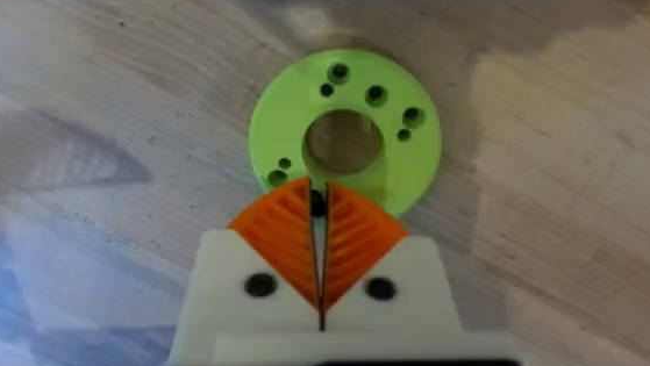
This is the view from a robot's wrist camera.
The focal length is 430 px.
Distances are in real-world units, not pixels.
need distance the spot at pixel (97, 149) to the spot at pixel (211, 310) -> 13.7 centimeters
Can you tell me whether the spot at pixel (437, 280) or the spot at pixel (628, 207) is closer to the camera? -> the spot at pixel (437, 280)
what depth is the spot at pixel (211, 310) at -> 13.4 centimeters
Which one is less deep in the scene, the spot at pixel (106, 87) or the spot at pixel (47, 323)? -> the spot at pixel (106, 87)
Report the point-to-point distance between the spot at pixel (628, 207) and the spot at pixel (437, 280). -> 13.6 centimeters
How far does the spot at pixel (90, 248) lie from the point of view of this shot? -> 24.6 centimeters
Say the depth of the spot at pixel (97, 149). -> 22.3 centimeters
